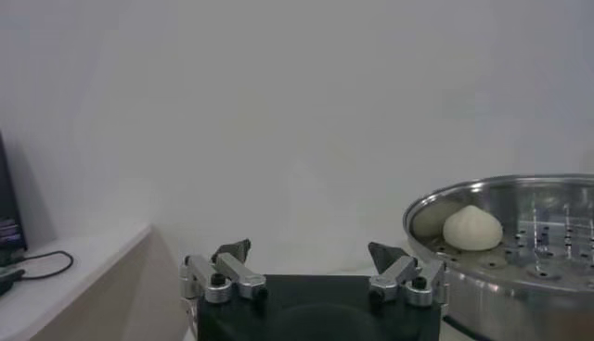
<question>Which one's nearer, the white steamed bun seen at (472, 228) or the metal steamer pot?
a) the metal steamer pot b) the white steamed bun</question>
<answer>a</answer>
